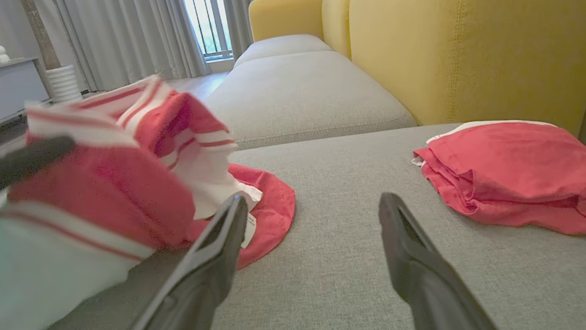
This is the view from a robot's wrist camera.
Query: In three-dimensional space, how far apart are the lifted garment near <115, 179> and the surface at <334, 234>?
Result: Looks like 17.6 cm.
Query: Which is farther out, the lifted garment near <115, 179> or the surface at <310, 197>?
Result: The surface at <310, 197> is the more distant one.
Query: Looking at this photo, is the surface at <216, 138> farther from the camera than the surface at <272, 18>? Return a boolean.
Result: False
